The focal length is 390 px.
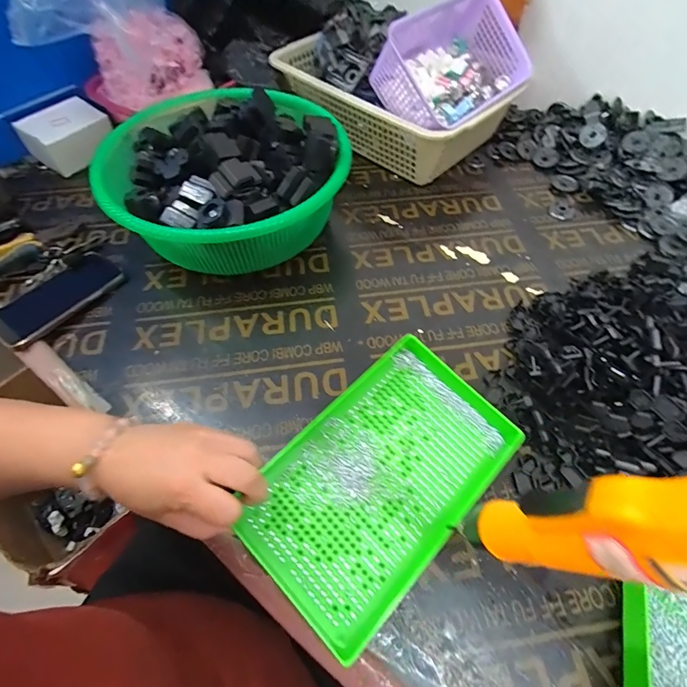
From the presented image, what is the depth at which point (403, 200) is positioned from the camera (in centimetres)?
65.0

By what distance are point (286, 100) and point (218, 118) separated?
0.102 m

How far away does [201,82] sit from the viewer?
68.6 cm

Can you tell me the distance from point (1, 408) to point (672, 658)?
1.891ft

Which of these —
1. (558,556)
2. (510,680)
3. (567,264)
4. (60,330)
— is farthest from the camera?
(567,264)

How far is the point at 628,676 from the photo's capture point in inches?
11.97

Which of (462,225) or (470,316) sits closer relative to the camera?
(470,316)

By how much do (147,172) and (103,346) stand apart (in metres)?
0.237

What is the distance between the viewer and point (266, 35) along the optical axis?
2.218 ft

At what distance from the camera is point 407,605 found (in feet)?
1.123

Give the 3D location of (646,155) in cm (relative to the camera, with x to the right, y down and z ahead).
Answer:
(50.2, -31.2, 64.5)

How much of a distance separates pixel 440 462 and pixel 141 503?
10.21 inches

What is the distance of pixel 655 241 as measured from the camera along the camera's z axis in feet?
1.925

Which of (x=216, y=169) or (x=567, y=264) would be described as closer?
(x=216, y=169)

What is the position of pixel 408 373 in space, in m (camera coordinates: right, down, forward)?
(0.069, 0.032, 0.414)

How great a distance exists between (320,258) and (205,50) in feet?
1.768

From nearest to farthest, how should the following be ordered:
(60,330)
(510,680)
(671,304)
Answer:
1. (510,680)
2. (671,304)
3. (60,330)

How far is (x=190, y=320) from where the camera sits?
1.675 feet

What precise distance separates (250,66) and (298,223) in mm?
422

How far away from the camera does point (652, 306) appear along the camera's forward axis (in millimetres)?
460

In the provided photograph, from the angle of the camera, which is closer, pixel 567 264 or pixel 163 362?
pixel 163 362

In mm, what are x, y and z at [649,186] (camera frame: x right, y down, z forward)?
(501, -257, 636)

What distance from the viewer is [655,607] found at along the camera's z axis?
0.327m
